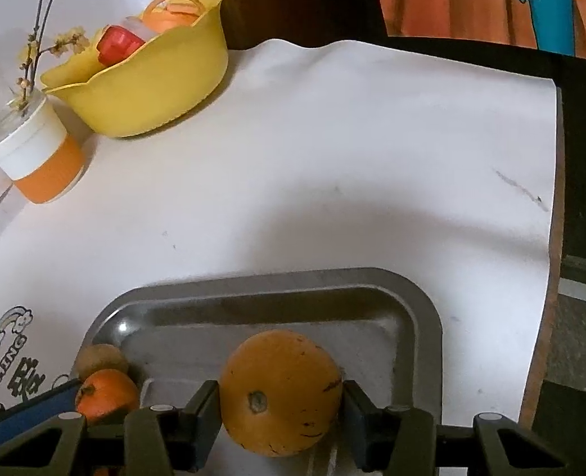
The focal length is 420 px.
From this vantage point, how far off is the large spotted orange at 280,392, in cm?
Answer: Around 12 cm
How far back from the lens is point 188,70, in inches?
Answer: Around 14 in
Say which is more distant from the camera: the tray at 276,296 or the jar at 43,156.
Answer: The jar
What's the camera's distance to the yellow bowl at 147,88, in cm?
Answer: Around 34 cm
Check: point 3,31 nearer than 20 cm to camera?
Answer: Nope
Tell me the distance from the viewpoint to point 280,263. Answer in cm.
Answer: Around 24 cm
